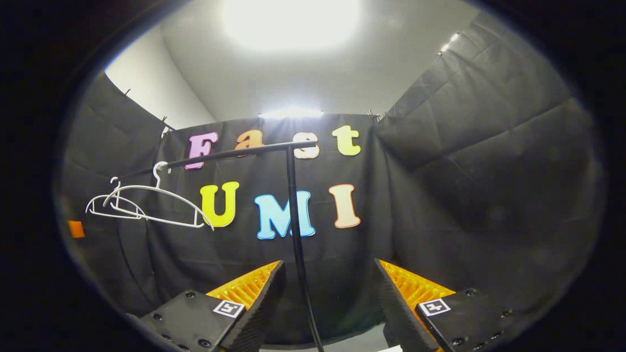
1. Which one is deeper in the image, the point at (x=405, y=208) or the point at (x=360, y=61)?
1) the point at (x=405, y=208)
2) the point at (x=360, y=61)
2
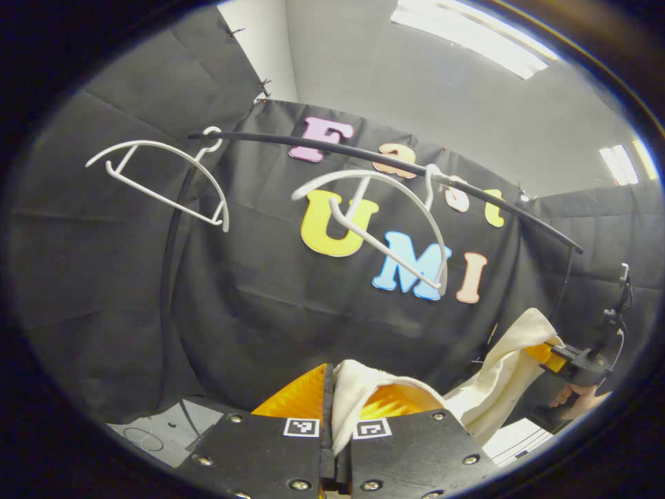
2. Which one is deeper in the image, the point at (x=204, y=256) or the point at (x=414, y=247)?
1) the point at (x=204, y=256)
2) the point at (x=414, y=247)
2
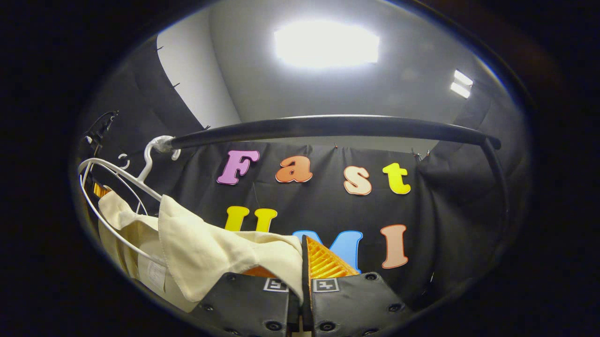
3. Which one is deeper in the image, the point at (x=349, y=104) or the point at (x=226, y=166)?
1) the point at (x=349, y=104)
2) the point at (x=226, y=166)
1
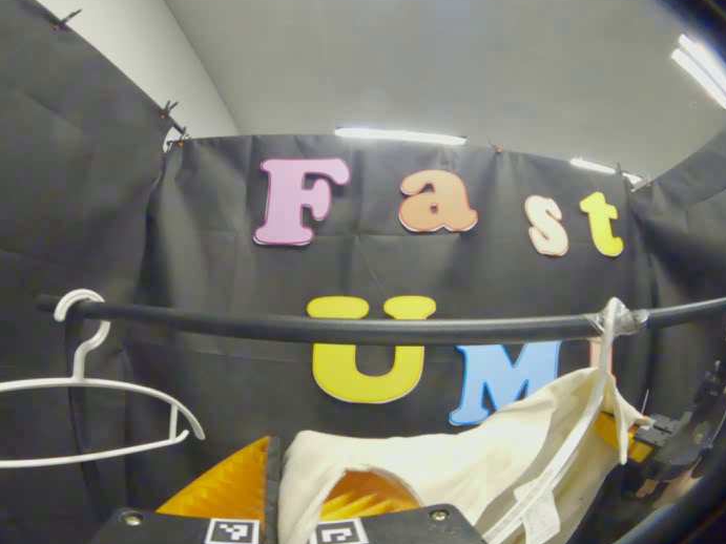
4. Which one is deeper in the image, the point at (x=290, y=289) or the point at (x=260, y=168)?
1) the point at (x=290, y=289)
2) the point at (x=260, y=168)
2
